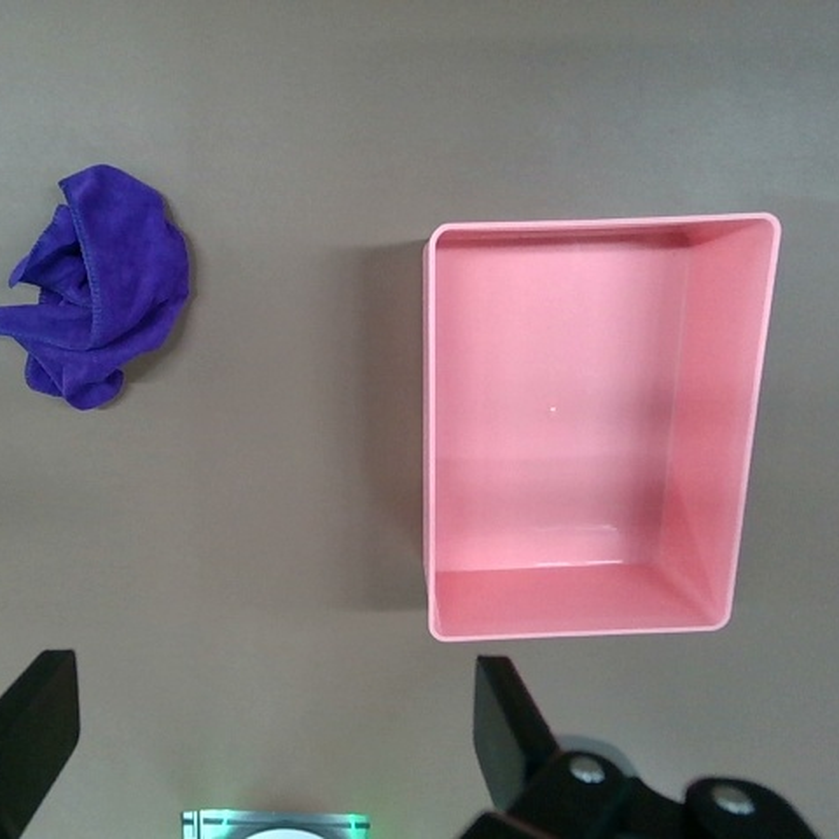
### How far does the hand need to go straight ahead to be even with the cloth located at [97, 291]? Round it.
roughly 36 cm

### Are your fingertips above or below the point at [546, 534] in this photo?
below

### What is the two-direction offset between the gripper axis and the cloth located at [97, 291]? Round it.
16 cm left, 12 cm up

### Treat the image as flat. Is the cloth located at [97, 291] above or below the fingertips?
above

